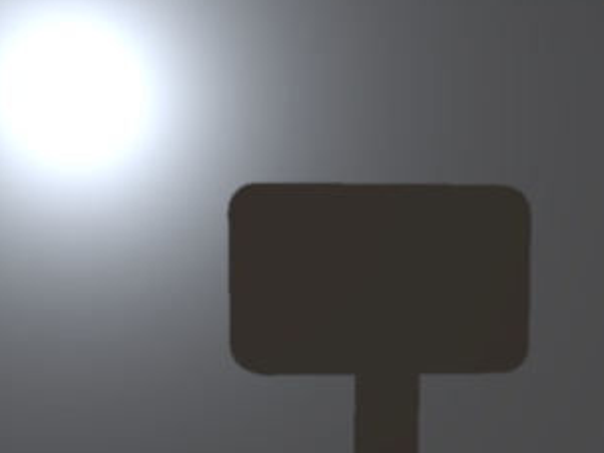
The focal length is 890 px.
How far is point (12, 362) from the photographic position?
0.204 meters

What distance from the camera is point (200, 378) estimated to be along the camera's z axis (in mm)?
209

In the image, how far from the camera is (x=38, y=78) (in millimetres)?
202

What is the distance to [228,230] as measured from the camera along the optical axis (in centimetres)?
20.8

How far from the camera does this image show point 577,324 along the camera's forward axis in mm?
217

